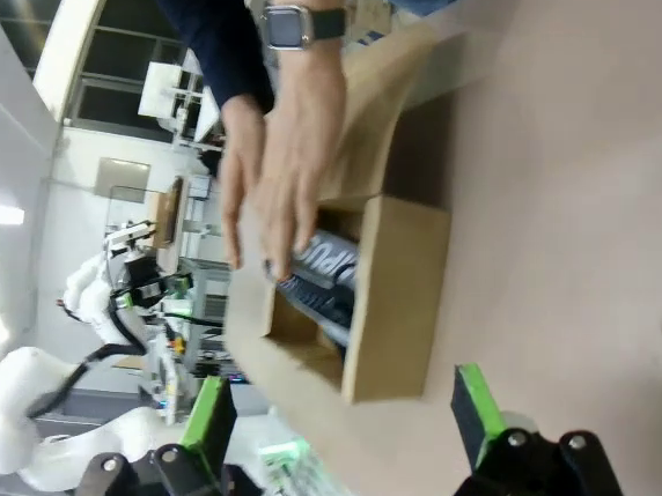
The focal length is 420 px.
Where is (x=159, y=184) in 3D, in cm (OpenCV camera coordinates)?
(-252.0, -94.8, 573.5)

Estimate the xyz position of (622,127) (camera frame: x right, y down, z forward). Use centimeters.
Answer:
(20.5, -8.6, 23.6)

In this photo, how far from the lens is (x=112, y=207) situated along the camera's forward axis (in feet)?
17.86

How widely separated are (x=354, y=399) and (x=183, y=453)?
266 millimetres

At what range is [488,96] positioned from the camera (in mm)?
357

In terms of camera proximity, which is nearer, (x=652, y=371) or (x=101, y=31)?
(x=652, y=371)

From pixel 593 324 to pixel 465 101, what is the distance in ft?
0.82

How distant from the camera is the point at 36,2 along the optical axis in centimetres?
426.2

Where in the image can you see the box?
[398, 287]

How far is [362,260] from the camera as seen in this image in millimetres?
357

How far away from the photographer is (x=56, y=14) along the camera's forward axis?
4483 millimetres

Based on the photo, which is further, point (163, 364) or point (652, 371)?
point (163, 364)

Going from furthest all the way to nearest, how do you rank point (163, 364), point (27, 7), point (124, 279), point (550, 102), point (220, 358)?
point (27, 7) > point (163, 364) > point (220, 358) > point (124, 279) > point (550, 102)

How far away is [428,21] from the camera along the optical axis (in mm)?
449

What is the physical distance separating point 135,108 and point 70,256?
2396 mm

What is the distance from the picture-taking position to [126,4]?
5372mm

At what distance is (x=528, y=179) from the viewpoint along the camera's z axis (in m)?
0.31

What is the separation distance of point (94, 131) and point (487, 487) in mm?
6533

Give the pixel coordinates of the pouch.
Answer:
(323, 274)
